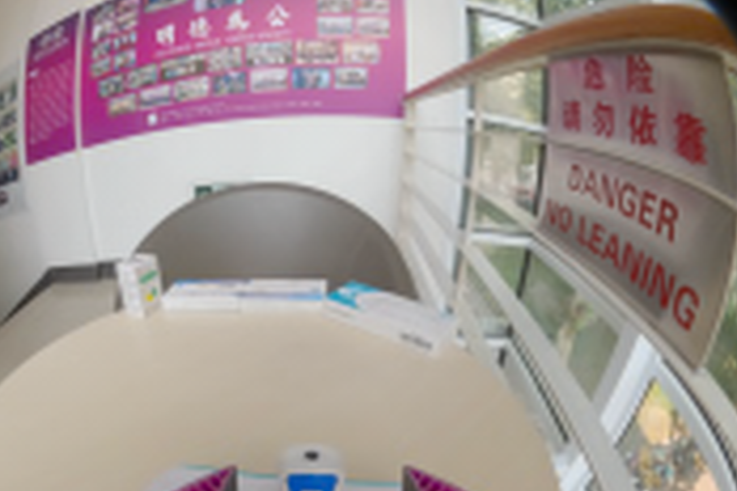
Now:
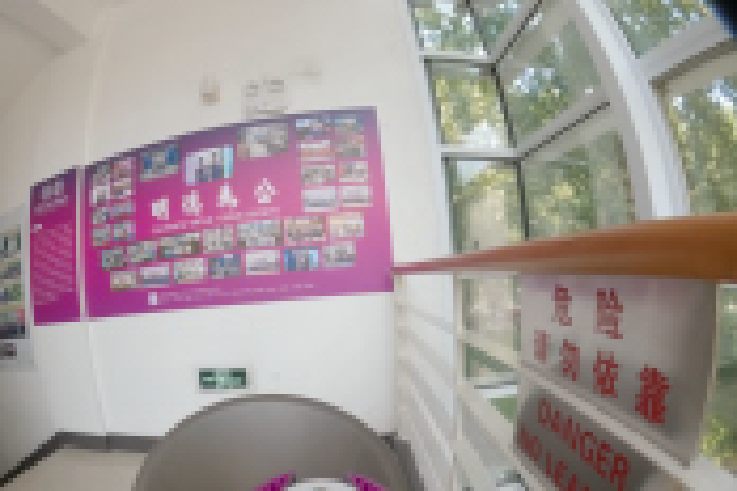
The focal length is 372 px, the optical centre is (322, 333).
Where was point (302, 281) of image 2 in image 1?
[310, 99]
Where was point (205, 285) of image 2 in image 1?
[207, 102]
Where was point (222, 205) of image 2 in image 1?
[231, 27]
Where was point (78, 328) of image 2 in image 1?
[72, 158]
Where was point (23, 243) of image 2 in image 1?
[18, 91]
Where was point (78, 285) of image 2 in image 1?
[74, 117]
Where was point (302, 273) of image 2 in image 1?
[311, 91]
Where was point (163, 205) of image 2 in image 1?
[168, 31]
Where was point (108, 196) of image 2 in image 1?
[110, 31]
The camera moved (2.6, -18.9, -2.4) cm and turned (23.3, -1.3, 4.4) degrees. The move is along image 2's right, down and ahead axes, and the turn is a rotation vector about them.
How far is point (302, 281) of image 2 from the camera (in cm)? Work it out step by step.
In image 1: (310, 99)
Lens distortion: too large to triangulate
Estimated depth ≈ 223.3 cm
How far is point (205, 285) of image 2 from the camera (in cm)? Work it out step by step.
In image 1: (207, 102)
Lens distortion: too large to triangulate
Estimated depth ≈ 227.5 cm
